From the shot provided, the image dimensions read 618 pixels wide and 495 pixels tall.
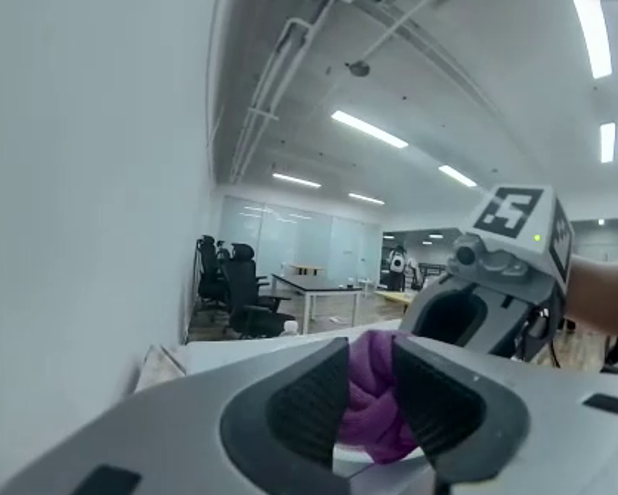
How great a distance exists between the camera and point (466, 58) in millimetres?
1583

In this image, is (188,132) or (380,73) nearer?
(188,132)

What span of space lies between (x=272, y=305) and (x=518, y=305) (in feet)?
8.484

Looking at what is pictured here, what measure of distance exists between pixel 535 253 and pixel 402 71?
333.5 centimetres

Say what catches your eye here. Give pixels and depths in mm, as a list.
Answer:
- purple cloth (373,402): 105 mm

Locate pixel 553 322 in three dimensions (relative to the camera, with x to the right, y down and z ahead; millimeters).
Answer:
(188, 67, 106)

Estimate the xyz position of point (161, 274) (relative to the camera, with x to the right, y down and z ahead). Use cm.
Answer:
(-90.4, 16.8, 131.8)

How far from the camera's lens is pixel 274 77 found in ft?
6.231

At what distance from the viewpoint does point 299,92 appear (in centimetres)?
320.6

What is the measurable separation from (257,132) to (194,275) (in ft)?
7.803

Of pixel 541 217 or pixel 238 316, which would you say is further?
pixel 238 316

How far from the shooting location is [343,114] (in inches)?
95.63

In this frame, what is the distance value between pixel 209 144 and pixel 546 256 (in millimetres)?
2893

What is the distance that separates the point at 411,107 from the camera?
9.548ft

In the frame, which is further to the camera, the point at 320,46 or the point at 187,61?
the point at 320,46

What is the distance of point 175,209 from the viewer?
1.489 m

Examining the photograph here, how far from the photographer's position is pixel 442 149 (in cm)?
385.8

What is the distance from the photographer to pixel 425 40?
56.78 inches
